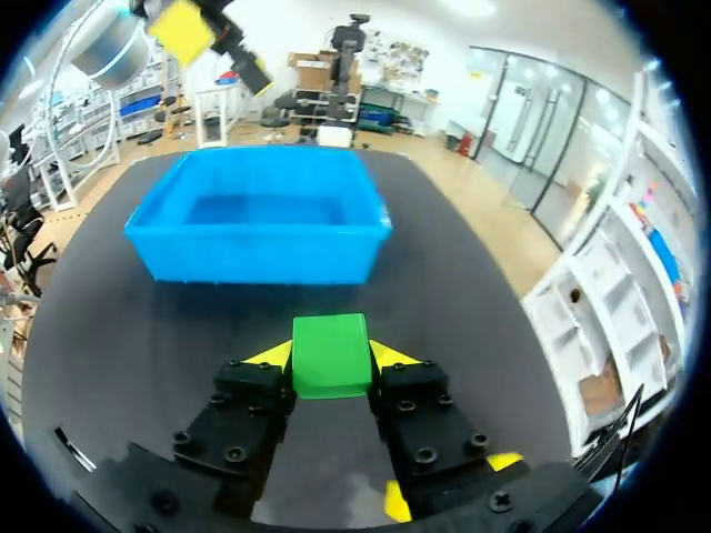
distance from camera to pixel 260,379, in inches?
approx. 2.7 inches
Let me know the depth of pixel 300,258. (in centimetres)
approx. 18.9 centimetres
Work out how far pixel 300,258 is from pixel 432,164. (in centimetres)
approx. 267.5 centimetres
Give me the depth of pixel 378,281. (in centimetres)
approx. 23.0 centimetres
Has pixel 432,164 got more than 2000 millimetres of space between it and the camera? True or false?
true
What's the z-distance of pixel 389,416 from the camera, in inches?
approx. 2.4 inches
